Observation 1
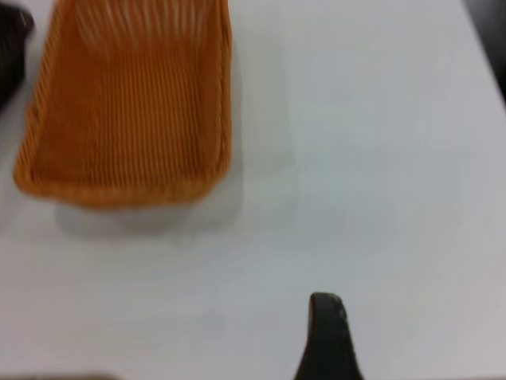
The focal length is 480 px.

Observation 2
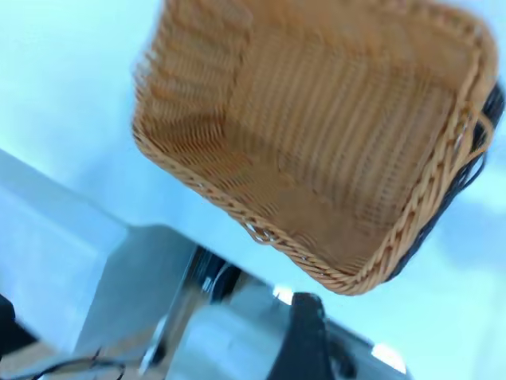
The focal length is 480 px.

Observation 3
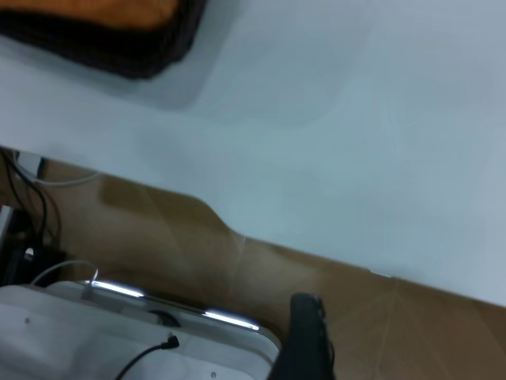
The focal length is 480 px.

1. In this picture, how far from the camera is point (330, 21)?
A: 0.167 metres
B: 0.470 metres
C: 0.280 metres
B: 0.470 metres
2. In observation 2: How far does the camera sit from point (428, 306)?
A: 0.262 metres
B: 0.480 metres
B: 0.480 metres
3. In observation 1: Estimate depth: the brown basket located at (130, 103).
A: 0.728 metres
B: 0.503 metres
B: 0.503 metres
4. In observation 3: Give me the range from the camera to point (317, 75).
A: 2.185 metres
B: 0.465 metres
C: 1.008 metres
B: 0.465 metres
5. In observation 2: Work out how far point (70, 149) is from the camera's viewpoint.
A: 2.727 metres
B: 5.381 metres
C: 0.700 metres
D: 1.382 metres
C: 0.700 metres
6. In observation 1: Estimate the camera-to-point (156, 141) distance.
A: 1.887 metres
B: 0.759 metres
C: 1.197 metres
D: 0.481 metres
D: 0.481 metres
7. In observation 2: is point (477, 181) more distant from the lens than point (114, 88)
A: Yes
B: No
B: No
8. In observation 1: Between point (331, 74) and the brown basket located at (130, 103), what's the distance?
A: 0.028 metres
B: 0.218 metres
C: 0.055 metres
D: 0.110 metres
B: 0.218 metres
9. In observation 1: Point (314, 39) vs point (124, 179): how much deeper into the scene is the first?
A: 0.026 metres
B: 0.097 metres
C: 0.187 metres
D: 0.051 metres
B: 0.097 metres
